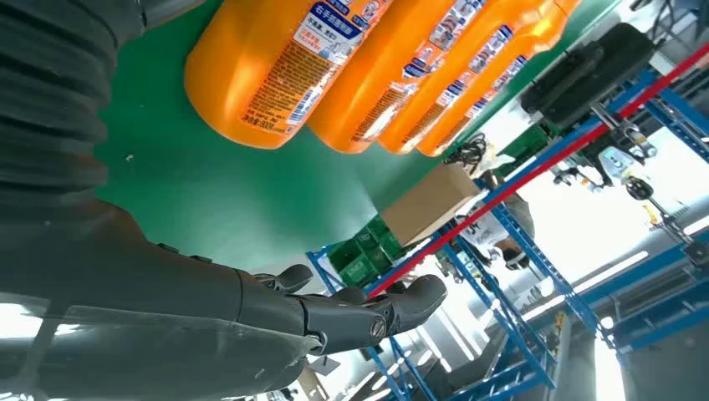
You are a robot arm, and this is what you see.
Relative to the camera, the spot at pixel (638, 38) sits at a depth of 86.6 cm.
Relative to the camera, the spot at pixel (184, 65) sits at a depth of 26.4 cm.
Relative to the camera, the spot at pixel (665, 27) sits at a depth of 101.4 cm.
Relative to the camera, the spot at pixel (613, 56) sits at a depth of 86.6 cm.
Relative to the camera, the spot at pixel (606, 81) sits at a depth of 87.6 cm.
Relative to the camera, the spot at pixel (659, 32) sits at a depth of 103.5 cm.
